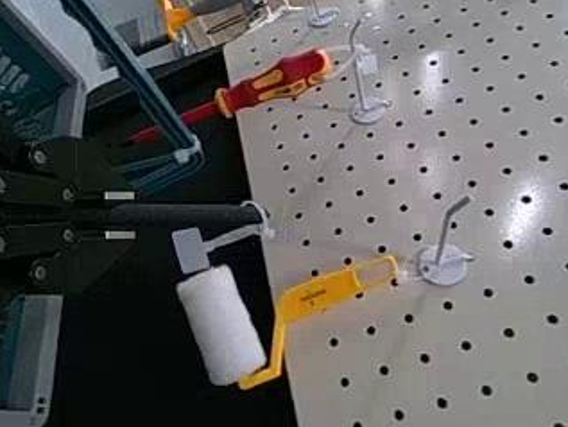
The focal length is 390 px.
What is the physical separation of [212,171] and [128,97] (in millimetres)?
203

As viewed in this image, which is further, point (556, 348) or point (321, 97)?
point (321, 97)

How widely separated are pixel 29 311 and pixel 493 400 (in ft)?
0.967

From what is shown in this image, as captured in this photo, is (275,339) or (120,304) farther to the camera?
(120,304)

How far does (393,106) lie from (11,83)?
13.73 inches

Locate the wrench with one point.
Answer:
(180, 216)

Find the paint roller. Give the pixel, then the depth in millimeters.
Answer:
[215,327], 277 millimeters

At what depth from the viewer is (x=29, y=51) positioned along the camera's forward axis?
326mm

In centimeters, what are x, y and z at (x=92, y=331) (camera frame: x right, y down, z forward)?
(-18.6, 11.4, 37.7)

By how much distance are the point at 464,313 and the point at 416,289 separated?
0.036 m

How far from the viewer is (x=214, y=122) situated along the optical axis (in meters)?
0.472

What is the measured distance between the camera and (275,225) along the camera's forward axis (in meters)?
0.355

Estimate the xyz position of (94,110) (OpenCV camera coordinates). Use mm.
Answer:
(-261, -142, 538)

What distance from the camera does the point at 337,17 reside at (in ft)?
1.550

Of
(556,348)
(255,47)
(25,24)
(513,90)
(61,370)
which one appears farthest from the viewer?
(255,47)

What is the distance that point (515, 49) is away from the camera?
363 millimetres

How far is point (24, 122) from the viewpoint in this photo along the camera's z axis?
364 millimetres

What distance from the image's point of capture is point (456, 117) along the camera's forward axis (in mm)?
348

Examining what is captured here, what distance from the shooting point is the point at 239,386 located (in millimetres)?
306
